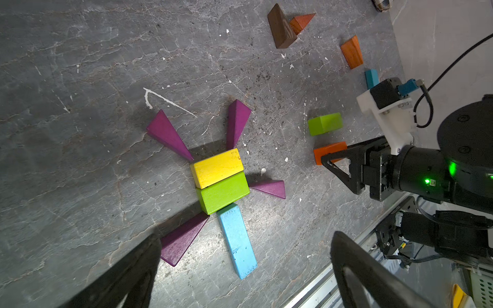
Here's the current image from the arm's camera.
Can you tell how far the yellow brick at <217, 168> is from the camera?
The yellow brick at <217, 168> lies at roughly 21 centimetres from the camera.
The light-blue bar at <238, 240> and the brown wedge at <280, 26>: distance?
The light-blue bar and the brown wedge sit about 33 centimetres from each other.
how long is the green hub brick at <224, 193>
The true length of the green hub brick at <224, 193>, not its pixel size, is 6 centimetres.
Checking: how far is the light-blue bar from my camera right now?
Measured from the camera, the light-blue bar is 23 centimetres away.
how far away is the green hub brick at <224, 193> from the camera in this shot
Relative to the camera, the green hub brick at <224, 193> sits at a depth of 21 centimetres.
